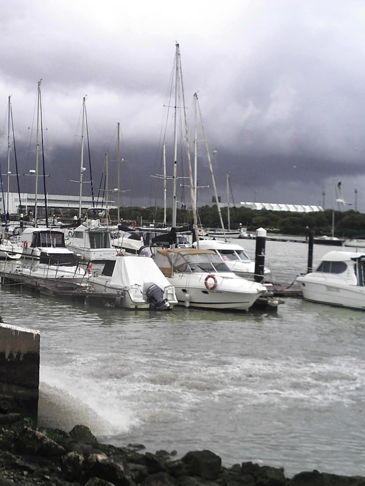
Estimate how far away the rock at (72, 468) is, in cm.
704.7
